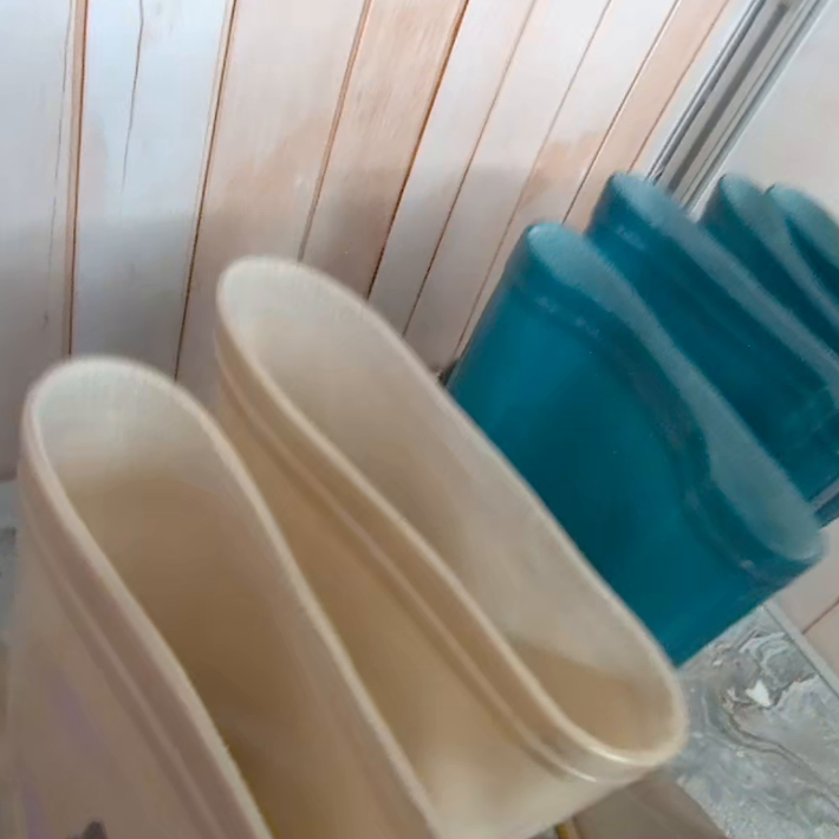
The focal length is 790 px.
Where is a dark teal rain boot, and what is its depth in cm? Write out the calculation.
Location: (642, 461)
Edge pixels: (497, 288), (759, 603)
Size in the image = sqrt((759 - 497)^2 + (603 - 288)^2) = 410 px
Physical size: about 14.0 cm
Distance = focal length * physical size / size in the image = 790 * 14.0 / 410 = 27.0 cm
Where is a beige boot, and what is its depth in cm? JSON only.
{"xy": [515, 672], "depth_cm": 18.1}
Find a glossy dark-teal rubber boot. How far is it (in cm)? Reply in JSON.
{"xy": [745, 220], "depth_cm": 39.6}
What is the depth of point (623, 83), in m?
0.58
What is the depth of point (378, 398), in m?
0.22
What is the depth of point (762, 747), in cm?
54.7
